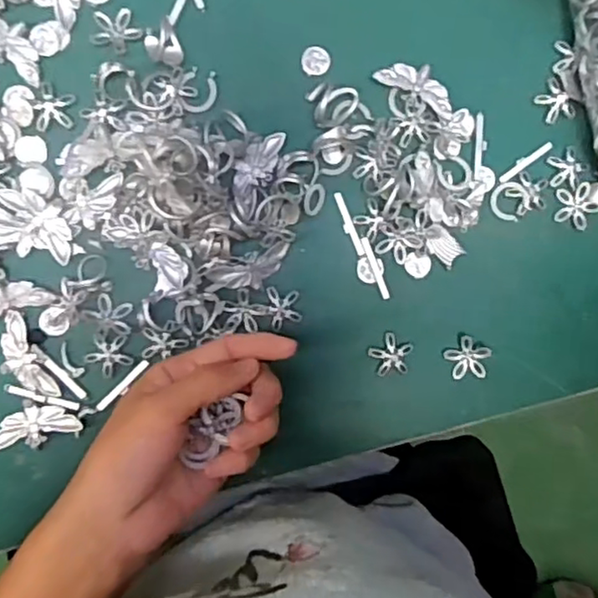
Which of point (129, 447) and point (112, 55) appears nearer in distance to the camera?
point (129, 447)

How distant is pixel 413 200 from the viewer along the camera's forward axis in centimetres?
35.9

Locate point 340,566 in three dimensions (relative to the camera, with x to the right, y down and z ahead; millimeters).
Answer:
(18, 108, 256)

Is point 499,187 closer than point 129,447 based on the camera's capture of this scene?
No

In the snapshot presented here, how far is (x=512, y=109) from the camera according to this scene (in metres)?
0.37

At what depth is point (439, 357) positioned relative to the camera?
1.219ft

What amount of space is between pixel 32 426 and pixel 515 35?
1.128ft

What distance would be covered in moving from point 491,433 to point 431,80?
98.6cm

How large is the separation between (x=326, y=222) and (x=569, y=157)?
0.482ft

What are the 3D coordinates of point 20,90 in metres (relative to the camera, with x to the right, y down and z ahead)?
(-0.143, -0.108, 0.351)

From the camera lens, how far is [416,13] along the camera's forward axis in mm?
362

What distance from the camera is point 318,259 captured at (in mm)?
366

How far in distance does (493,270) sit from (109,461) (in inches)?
9.09

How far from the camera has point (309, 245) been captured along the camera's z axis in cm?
36.6

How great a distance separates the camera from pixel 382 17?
14.24 inches

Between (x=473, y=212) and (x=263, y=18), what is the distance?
157 millimetres

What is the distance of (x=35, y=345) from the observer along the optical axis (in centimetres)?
35.7

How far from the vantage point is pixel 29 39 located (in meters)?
0.35

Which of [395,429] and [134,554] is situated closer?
[134,554]

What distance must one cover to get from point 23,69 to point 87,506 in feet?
0.74

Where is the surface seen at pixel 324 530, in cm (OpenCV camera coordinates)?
(1.3, 10.9, 29.8)
